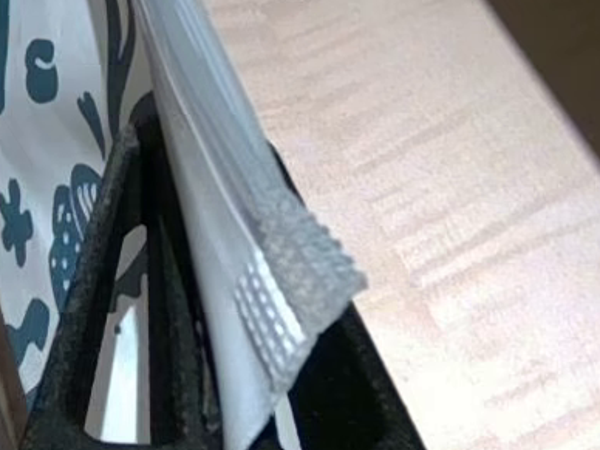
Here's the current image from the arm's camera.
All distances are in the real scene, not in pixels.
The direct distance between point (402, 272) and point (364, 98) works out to 65 mm.
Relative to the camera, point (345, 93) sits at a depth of 352 mm.
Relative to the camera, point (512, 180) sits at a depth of 346 mm.
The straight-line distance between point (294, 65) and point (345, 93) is 20 mm.
